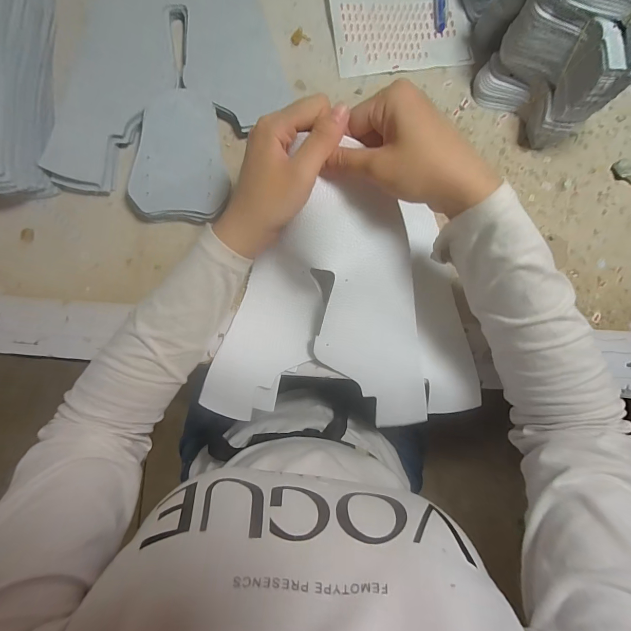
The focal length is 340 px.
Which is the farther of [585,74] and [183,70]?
[183,70]

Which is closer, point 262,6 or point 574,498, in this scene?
point 574,498

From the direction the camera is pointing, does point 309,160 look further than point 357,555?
Yes

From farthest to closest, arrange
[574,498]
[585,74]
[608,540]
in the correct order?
1. [585,74]
2. [574,498]
3. [608,540]

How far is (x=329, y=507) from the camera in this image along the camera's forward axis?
215mm

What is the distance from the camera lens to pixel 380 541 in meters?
0.197

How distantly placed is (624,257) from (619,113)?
0.518ft

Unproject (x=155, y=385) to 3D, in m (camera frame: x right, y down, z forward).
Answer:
(-0.132, 0.059, 0.287)

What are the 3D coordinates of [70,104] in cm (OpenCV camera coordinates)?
(-23.6, -20.3, 34.4)

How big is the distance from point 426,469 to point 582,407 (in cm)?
107.4

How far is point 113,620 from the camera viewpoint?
0.156m

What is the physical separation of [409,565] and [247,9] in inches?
19.74

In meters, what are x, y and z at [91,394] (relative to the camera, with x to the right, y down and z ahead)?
(-0.177, 0.064, 0.278)

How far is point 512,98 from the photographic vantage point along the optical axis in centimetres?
35.0

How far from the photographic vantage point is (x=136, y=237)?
13.70 inches

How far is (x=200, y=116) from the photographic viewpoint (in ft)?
1.102

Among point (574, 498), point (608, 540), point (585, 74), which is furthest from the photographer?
point (585, 74)

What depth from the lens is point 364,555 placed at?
190 mm

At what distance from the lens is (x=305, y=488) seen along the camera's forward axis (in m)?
0.229

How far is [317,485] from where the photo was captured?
23.5 cm

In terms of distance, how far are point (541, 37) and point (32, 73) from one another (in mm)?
451

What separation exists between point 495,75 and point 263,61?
23.6 cm

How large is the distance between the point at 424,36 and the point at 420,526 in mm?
462
